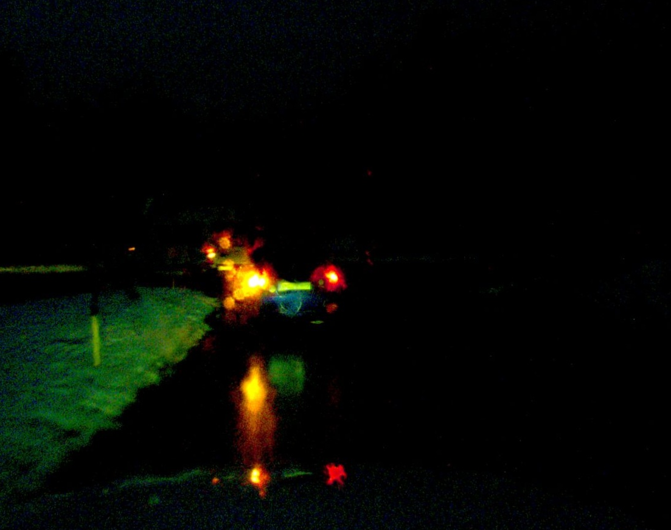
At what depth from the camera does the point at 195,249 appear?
19677 millimetres

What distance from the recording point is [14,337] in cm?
777

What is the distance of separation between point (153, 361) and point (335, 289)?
11.6 feet

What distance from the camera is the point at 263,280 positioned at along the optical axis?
960 centimetres

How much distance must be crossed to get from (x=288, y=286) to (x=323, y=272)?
0.61 meters

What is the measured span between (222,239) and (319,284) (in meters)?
10.4

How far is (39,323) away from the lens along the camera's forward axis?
9.12m

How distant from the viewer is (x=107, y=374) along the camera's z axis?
6198 millimetres

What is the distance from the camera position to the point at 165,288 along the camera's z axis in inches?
652

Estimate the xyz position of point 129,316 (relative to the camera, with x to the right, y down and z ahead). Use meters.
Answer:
(-3.71, 0.90, 10.37)

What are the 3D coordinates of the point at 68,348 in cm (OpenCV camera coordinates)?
(-342, 106, 735)

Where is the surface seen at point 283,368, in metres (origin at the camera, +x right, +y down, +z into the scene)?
(-0.85, 1.63, 9.48)

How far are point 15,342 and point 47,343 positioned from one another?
471 mm

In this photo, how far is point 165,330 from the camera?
29.7ft

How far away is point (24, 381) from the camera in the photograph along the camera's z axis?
222 inches

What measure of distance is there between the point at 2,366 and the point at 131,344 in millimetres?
1826

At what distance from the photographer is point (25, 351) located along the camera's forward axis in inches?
281
